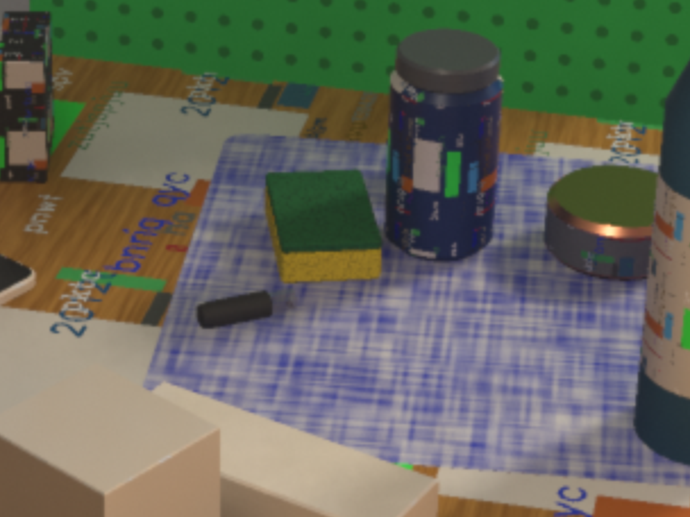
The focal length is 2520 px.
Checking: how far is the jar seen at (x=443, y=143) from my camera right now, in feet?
4.6 feet

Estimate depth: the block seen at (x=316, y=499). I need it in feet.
3.9 feet

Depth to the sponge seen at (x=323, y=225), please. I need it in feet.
4.7 feet

